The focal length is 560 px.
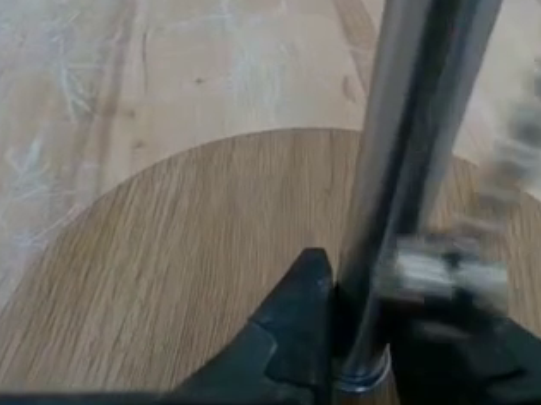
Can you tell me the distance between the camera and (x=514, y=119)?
8.43 inches

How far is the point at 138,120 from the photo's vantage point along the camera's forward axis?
21.0 cm

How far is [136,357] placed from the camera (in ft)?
0.434

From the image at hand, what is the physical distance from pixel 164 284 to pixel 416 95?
0.321 feet

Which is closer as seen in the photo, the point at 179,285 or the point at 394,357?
the point at 394,357

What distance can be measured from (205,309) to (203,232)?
0.025m

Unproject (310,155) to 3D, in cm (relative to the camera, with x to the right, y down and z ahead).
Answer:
(1.3, -1.6, 17.8)

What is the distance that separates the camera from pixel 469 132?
0.210 m

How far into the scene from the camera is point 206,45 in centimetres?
24.8

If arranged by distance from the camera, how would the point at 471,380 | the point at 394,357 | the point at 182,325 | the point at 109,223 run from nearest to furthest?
the point at 471,380
the point at 394,357
the point at 182,325
the point at 109,223

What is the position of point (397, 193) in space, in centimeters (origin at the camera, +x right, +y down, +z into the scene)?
(1.8, -0.1, 7.6)

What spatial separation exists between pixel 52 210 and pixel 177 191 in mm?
43

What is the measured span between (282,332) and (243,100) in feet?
0.534

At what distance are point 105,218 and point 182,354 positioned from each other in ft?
0.170

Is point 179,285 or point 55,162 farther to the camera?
point 55,162

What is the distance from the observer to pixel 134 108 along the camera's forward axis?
0.705ft

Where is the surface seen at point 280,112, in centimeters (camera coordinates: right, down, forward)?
(0.5, -3.6, 21.5)

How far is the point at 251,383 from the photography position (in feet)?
0.190

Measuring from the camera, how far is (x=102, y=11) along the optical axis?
0.267m

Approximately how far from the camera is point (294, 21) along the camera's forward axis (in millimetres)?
264

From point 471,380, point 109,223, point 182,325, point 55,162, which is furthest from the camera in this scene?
point 55,162

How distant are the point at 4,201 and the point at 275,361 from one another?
148 millimetres

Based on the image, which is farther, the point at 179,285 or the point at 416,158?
the point at 179,285
